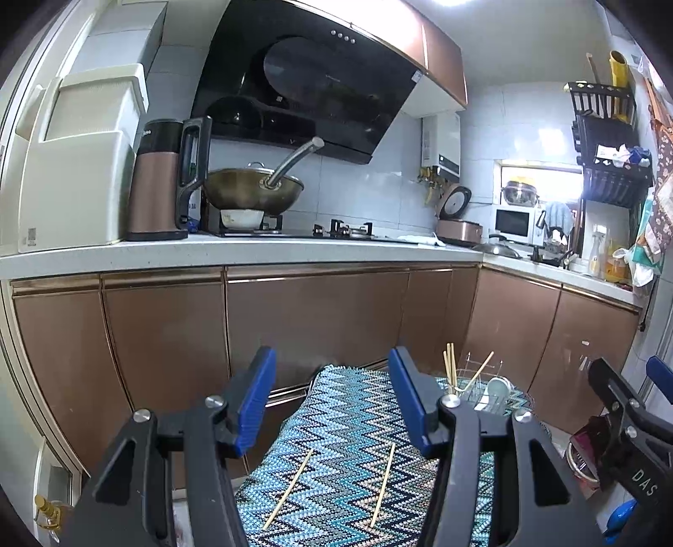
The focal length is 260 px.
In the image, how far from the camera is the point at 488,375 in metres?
1.092

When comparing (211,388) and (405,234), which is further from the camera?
(405,234)

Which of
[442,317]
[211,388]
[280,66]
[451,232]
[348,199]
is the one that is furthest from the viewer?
[451,232]

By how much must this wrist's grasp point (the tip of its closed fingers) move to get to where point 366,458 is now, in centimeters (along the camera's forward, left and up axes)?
(25.7, -5.9, -27.9)

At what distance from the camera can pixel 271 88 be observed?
69.4 centimetres

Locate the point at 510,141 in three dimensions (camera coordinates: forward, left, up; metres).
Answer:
(1.317, -1.270, 1.021)

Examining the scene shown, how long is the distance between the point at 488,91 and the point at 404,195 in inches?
48.82

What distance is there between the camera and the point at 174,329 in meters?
0.438

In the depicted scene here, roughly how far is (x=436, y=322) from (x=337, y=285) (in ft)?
1.851

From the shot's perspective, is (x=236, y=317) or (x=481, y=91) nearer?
(x=236, y=317)

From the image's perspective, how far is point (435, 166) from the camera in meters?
1.452

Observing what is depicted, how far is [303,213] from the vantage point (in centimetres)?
117.0

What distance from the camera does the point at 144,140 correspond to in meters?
0.364

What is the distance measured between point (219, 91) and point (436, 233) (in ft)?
5.014

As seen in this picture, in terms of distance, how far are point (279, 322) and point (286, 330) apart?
32 mm

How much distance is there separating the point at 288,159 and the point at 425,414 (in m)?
0.572

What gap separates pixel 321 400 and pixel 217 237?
0.441 meters

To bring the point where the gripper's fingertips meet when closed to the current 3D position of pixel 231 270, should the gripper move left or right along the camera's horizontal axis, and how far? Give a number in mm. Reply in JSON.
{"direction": "left", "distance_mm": 201}

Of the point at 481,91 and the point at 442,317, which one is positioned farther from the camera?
the point at 481,91

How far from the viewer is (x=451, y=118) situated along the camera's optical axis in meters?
1.431

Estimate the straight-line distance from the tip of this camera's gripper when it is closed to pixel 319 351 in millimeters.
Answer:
558

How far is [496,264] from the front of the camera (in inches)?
42.20

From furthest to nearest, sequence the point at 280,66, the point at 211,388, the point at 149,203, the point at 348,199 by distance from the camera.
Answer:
the point at 348,199, the point at 280,66, the point at 211,388, the point at 149,203

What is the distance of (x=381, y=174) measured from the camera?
1.381 metres

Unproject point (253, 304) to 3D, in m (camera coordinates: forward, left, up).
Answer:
(0.530, 0.170, -0.043)

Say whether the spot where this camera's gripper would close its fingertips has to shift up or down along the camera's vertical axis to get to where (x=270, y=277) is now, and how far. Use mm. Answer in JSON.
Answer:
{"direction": "up", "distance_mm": 49}

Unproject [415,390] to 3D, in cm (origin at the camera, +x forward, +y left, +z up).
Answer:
(8.8, -3.1, -4.0)
